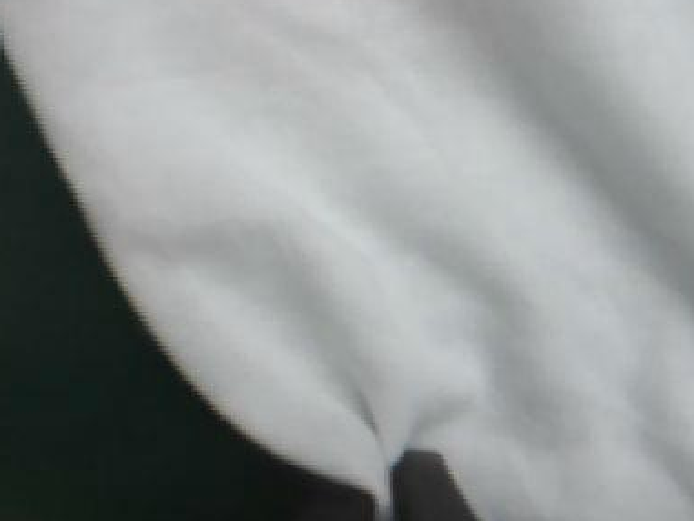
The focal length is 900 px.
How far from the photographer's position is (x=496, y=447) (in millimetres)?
122

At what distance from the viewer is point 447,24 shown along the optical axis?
0.364ft

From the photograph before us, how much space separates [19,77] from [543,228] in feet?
0.217

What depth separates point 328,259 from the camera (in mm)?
112

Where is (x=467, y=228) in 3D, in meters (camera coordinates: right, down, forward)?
(0.015, -0.004, 0.115)

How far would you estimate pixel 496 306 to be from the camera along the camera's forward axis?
11.8cm

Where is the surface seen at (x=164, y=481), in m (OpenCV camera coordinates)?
(-0.023, 0.028, 0.115)

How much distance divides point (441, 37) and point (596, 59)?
19mm

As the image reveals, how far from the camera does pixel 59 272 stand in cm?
10.8

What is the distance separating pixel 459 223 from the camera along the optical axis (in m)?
0.115

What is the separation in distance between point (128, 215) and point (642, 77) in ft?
0.214

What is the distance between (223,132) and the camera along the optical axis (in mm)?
108

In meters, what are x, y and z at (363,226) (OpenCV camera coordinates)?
(0.002, -0.004, 0.113)

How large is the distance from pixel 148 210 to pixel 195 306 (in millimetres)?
13

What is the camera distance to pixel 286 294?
0.364ft

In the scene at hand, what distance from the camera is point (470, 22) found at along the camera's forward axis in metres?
0.111

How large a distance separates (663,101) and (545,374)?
0.039 m
